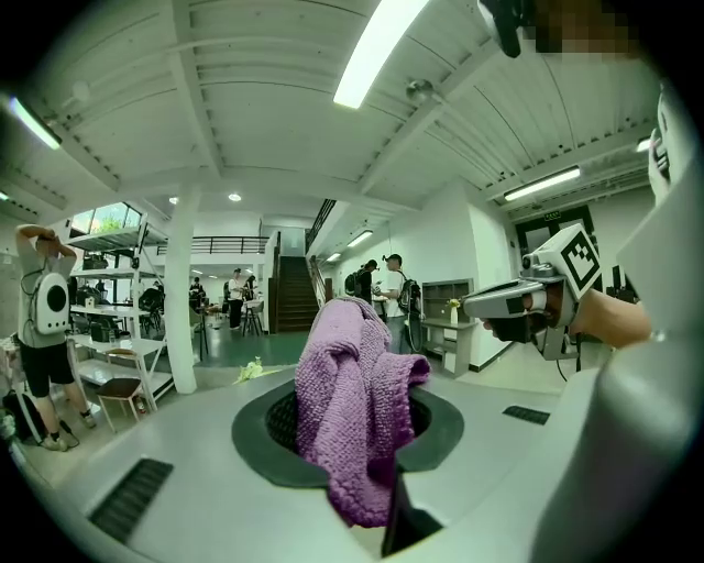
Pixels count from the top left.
(1) How much distance separates the camera from point column 271, row 157? Use a full sentence.
Solution: From the viewpoint of this photo, point column 271, row 157 is 1.68 metres away.
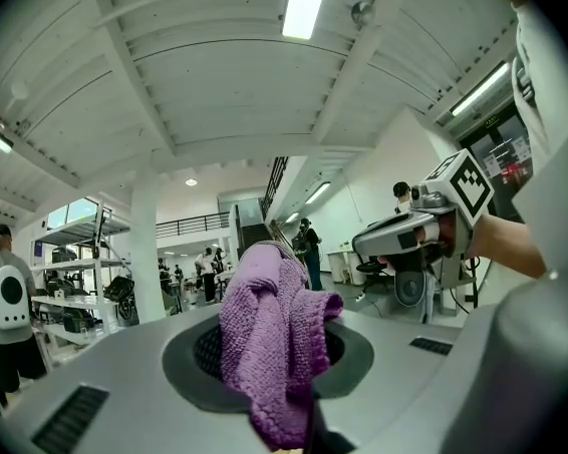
(2) How much distance separates the camera from point column 355, row 184? Use a full sentence.
Solution: From the viewpoint of this photo, point column 355, row 184 is 3.14 metres away.
